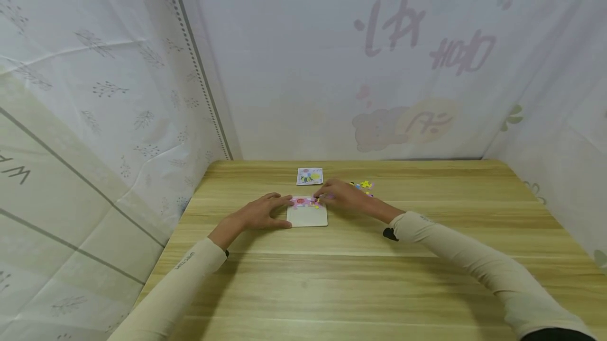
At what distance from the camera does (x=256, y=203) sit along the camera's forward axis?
553mm

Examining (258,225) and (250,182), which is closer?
(258,225)

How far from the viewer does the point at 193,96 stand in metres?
0.587

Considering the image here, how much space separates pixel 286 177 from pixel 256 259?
0.960 feet

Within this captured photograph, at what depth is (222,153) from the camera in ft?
2.473

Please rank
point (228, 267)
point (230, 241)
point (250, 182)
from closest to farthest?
point (230, 241) < point (228, 267) < point (250, 182)

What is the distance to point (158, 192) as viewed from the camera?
0.542 metres

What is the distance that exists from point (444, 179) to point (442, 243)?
35.8 centimetres

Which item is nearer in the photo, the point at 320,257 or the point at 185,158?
the point at 320,257

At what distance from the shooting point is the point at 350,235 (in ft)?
1.841

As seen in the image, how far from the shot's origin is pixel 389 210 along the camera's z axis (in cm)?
50.4

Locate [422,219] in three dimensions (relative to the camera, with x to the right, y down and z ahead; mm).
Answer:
(228, 110, 447)

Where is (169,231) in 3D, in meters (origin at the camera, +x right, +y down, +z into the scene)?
(-0.363, 0.175, 0.572)

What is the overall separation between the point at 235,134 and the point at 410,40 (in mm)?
529

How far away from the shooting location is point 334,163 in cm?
76.2

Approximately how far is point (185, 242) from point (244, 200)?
0.189 meters

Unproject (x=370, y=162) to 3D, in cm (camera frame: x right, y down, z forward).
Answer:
(21.0, -3.0, 75.6)

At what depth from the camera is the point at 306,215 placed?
60.8 centimetres

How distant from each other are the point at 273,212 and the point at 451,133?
603 millimetres

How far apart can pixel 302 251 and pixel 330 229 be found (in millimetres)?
99

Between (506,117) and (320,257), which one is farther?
(506,117)

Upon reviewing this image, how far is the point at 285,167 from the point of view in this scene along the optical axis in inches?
29.43

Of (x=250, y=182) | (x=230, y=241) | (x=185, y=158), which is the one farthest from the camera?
(x=250, y=182)
